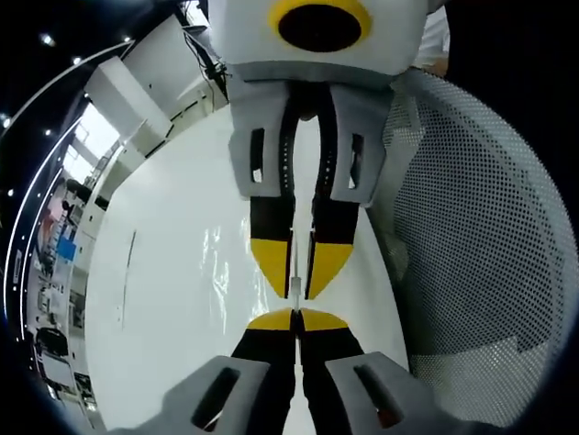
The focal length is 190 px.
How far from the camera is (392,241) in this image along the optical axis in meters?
0.21

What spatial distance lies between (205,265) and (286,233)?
0.24 m

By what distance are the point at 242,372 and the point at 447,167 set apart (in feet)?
0.67

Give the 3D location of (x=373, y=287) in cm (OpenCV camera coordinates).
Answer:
(9.3, 7.8, 19.2)

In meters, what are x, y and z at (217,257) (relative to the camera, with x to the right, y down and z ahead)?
(-0.115, 0.063, 0.289)

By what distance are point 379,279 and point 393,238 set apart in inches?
2.14

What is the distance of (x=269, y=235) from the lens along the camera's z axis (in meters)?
0.11

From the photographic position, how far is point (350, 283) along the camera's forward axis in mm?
204

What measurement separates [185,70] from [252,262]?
17.031 feet

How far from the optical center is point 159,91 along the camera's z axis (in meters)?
3.31

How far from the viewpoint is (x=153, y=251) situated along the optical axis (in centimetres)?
36.5

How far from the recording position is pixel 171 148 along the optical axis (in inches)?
25.33

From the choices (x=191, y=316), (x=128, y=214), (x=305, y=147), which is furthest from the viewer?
(x=128, y=214)

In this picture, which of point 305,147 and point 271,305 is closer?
point 271,305

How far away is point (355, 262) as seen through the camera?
21.3 cm

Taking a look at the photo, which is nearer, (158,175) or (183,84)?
(158,175)

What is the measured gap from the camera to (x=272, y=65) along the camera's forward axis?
0.06 meters

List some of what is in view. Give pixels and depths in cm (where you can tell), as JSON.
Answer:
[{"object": "white table", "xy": [161, 328], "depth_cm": 26.0}, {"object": "clear plastic zip bag", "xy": [216, 263]}]
